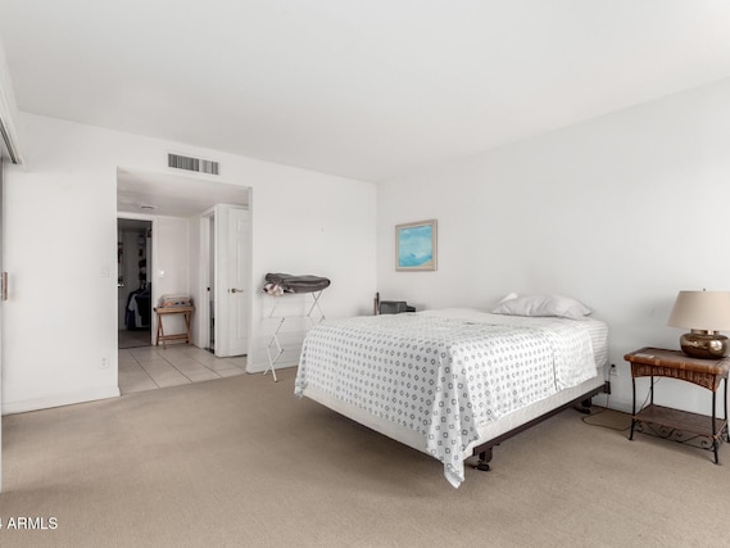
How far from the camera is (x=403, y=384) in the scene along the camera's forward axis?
91.9 inches

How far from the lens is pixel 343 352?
2.83 m

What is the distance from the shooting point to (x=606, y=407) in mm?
3471

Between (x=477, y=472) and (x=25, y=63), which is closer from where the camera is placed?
(x=477, y=472)

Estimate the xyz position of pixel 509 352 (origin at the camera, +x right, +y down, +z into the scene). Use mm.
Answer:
(921, 496, 2400)

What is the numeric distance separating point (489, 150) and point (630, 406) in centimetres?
300

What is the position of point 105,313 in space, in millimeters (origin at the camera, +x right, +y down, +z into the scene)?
(-2576, 397, 3908)

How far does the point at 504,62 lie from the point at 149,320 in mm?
8514

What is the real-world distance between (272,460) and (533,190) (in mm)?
3531

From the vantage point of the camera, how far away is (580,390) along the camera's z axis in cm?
310

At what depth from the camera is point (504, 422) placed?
7.82 ft

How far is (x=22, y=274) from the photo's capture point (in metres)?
3.53

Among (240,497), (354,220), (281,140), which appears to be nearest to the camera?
(240,497)

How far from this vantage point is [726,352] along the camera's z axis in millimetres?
2558

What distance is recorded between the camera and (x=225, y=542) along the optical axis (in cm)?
174

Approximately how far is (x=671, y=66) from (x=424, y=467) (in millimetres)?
3277

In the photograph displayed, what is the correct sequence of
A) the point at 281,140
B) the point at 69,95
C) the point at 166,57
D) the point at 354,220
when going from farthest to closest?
the point at 354,220 > the point at 281,140 > the point at 69,95 > the point at 166,57

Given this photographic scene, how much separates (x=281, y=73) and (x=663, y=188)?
3.23 meters

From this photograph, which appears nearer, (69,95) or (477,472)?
(477,472)

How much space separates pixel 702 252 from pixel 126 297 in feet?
34.9

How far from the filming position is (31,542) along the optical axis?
5.79ft

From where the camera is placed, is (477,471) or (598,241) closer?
(477,471)

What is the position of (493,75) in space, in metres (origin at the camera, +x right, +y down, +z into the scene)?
(0.96, -1.49, 2.84)
